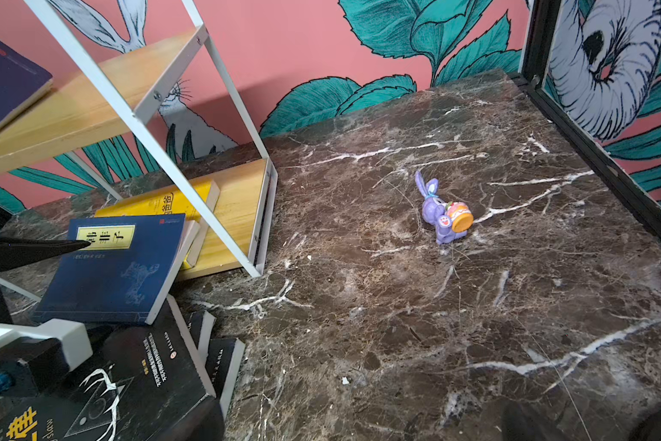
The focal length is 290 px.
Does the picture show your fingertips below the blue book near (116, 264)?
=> Yes.
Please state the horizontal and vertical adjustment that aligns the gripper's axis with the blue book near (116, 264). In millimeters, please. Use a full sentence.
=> To line the gripper up with the blue book near (116, 264) in its own frame, it should move 300 millimeters to the left and 80 millimeters down.
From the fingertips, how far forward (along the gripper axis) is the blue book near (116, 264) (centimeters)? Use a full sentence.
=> Counting only the direction the gripper points, the blue book near (116, 264) is ahead of the jaw tips by 24.4 centimeters.
